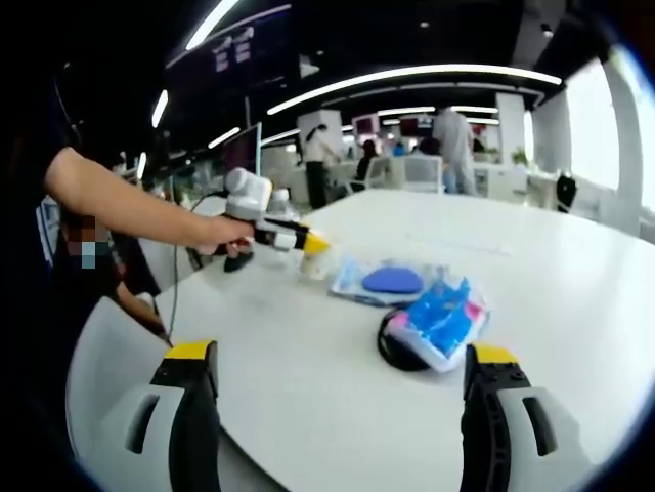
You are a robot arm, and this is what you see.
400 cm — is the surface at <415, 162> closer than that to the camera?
Yes
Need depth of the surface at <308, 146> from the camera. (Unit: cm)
339 cm
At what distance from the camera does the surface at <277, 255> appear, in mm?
573 mm
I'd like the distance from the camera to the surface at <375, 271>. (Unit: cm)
42 cm
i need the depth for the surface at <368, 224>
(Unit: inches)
28 in
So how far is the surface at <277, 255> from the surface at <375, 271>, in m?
0.28 m
